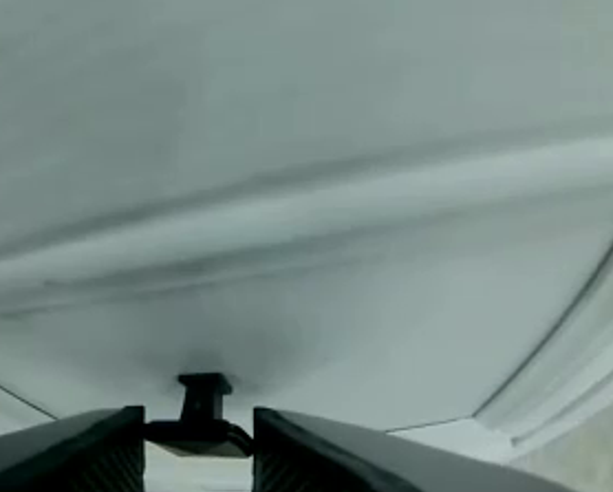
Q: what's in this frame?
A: A close-up of a pale panel with a raised moulding across it and a small black knob or handle, seen between two gripper fingers.
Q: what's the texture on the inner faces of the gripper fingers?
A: fine parallel ridges
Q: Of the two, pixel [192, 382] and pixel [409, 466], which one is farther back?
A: pixel [192, 382]
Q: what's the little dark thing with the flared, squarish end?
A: It looks like a small black knob or handle on the pale panel.
